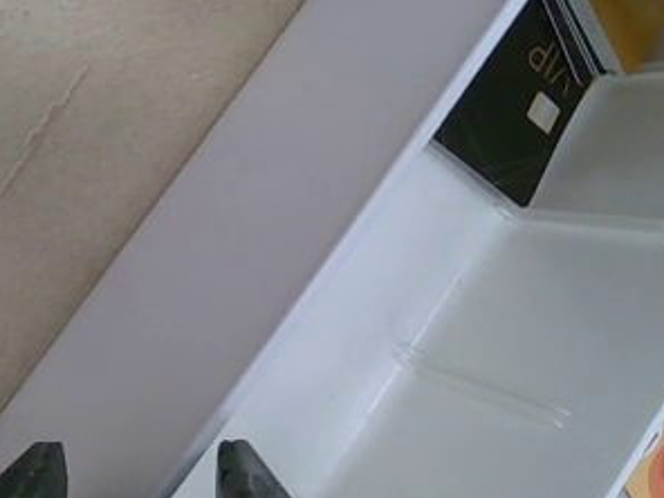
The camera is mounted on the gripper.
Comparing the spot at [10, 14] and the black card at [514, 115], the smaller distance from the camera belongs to the spot at [10, 14].
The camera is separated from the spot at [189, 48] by two hundred twelve millimetres.
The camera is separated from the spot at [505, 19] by one hundred fifty-nine millimetres.
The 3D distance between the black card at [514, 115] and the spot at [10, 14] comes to one hundred forty-five millimetres.
